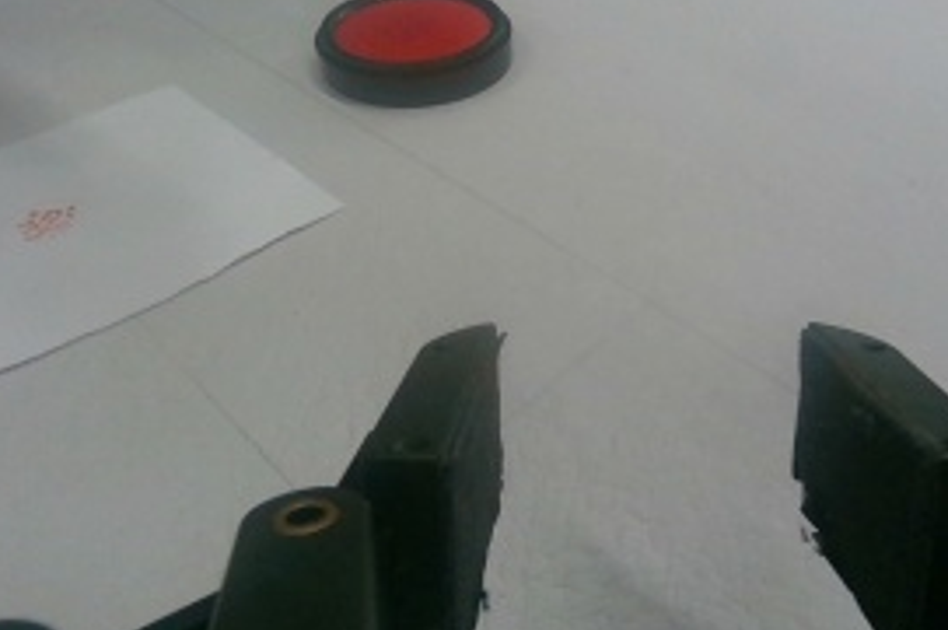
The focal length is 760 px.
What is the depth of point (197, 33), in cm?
29.0
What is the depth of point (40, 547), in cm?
14.5
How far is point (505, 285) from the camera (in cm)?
19.6
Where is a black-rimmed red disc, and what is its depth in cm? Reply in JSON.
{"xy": [411, 40], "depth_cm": 26.2}
